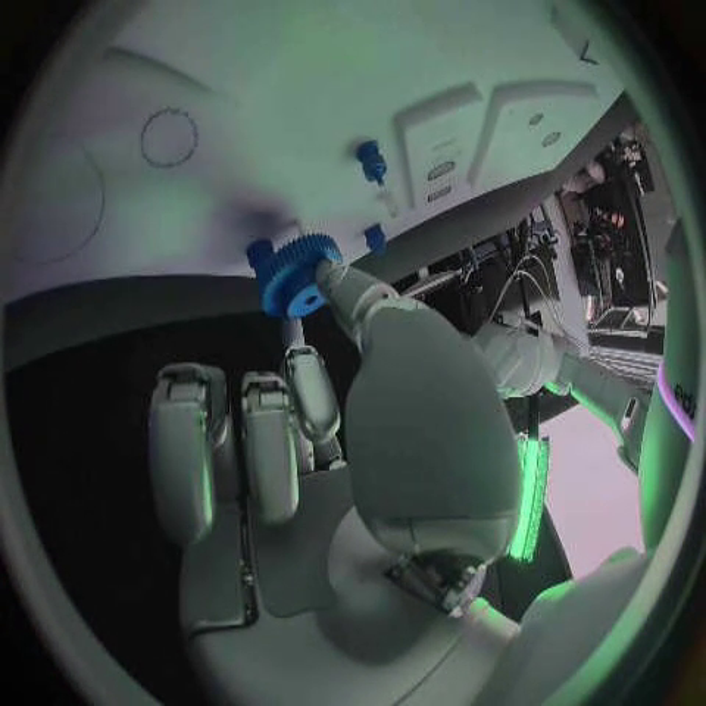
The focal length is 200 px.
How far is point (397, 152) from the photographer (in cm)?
10.4

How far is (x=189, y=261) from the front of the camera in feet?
0.38

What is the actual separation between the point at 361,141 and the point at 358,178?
0.03 meters

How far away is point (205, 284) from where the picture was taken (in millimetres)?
157

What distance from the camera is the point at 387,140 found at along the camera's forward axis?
9.3 centimetres

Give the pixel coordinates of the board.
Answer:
[191,88]

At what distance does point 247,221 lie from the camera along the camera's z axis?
0.12 meters

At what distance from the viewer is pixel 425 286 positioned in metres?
1.54

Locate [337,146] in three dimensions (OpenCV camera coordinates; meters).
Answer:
(-0.005, -0.093, 0.088)

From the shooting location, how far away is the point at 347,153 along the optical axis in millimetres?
96

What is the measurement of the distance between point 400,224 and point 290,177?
0.538 ft

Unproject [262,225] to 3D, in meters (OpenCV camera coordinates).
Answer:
(-0.062, -0.075, 0.128)

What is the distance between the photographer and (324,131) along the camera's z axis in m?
0.08

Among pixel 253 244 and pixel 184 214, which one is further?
pixel 253 244

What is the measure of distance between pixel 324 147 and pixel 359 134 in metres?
0.02

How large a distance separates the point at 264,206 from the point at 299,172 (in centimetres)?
3.1

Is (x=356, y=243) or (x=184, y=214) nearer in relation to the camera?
(x=184, y=214)

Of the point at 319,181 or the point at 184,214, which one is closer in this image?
the point at 184,214
